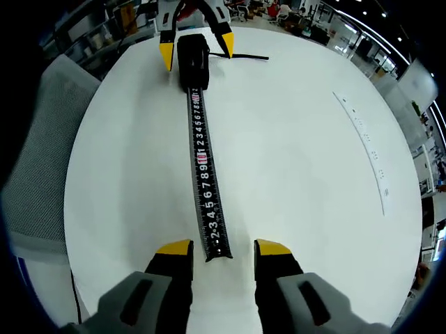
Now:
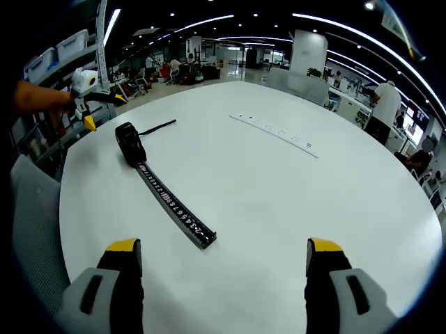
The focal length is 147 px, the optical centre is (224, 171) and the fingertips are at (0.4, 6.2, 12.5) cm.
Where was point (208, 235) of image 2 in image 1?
[222, 249]
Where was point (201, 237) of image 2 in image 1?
[213, 248]
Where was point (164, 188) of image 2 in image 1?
[208, 143]
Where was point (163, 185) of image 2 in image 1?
[208, 137]
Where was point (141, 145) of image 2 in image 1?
[206, 66]
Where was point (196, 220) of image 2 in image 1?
[220, 220]
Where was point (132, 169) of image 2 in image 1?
[183, 93]
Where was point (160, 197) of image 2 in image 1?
[194, 156]
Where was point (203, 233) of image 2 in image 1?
[218, 243]
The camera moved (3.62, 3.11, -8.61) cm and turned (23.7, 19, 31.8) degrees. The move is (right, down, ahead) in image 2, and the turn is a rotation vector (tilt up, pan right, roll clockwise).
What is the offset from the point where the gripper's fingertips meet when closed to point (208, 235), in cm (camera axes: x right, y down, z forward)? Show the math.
In image 1: (222, 249)
Lens distortion: small
With the camera's turn undone = (222, 249) rotated by (-23.7, -19, -31.8) degrees = (245, 353)
Disparity in y = 353 - 235 = 118 px
Pixels from centre = 353 - 171 = 182 px
Depth = (focal length · move down - pixels from centre · move ahead) / disparity = (147 · 3.11 - 182 · (-8.61)) / 118 = (457.17 - (-1567.02)) / 118 = 2024.19 / 118 = 17.2 cm
Right of the camera ≈ -2.0 cm
Down from the camera ≈ 8.1 cm
From the fingertips = (right, down, depth) - fingertips = (-2.0, 8.1, 17.2) - (0.4, 6.2, 12.5) = (-2.4, 1.9, 4.7) cm
Would closing now pinch that exact spot? no
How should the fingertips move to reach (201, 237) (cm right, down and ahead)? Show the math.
In image 1: (213, 248)
Lens distortion: small
With the camera's turn undone = (213, 248) rotated by (-23.7, -19, -31.8) degrees = (234, 364)
Disparity in y = 364 - 237 = 127 px
Pixels from centre = 364 - 171 = 193 px
Depth = (focal length · move down - pixels from centre · move ahead) / disparity = (147 · 3.11 - 193 · (-8.61)) / 127 = (457.17 - (-1661.73)) / 127 = 2118.9 / 127 = 16.7 cm
Right of the camera ≈ -2.8 cm
Down from the camera ≈ 8.2 cm
From the fingertips = (right, down, depth) - fingertips = (-2.8, 8.2, 16.7) - (0.4, 6.2, 12.5) = (-3.2, 2.0, 4.2) cm
Would closing now pinch that exact spot? no
